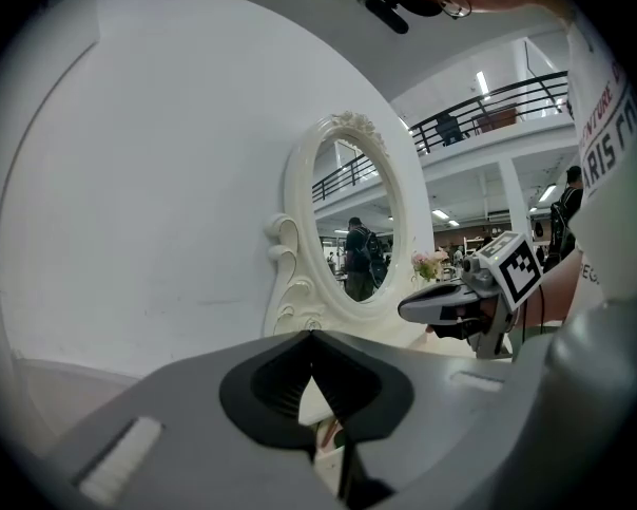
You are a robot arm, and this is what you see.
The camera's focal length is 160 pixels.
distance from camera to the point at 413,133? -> 108.1 inches
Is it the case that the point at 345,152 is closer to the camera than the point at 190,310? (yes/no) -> No
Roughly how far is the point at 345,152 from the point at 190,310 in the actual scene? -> 23.8 inches
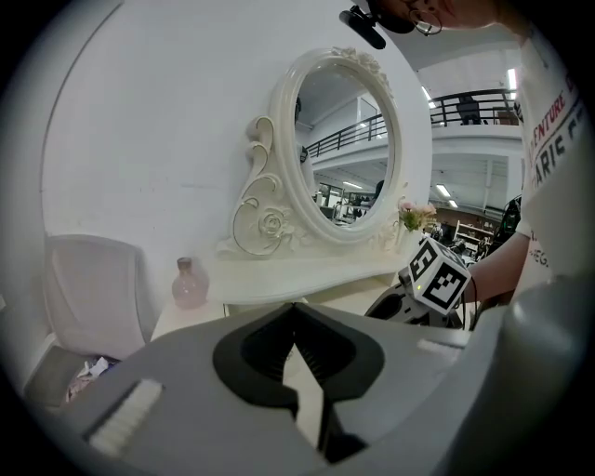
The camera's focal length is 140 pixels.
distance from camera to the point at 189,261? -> 9.9 inches
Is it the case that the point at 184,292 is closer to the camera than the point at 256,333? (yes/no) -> No
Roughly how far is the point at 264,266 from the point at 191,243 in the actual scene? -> 7.4 inches
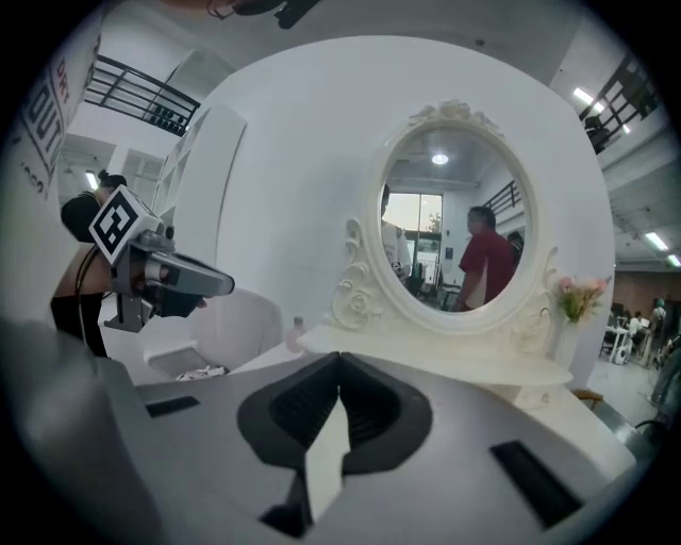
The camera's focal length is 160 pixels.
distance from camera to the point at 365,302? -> 16.3 inches
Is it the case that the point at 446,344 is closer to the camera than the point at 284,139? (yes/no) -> Yes
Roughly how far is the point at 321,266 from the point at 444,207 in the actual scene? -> 16.3 inches
